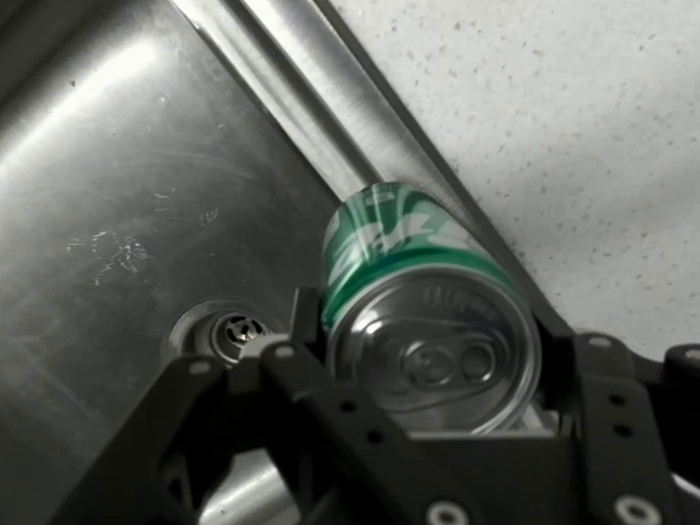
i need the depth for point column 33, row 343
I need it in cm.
About 43.4 cm

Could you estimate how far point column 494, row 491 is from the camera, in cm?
About 8.7 cm

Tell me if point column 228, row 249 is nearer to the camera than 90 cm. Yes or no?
Yes

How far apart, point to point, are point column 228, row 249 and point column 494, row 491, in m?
About 0.346 m

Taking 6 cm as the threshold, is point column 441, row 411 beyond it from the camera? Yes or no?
Yes

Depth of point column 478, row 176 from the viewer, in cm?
About 26.2 cm

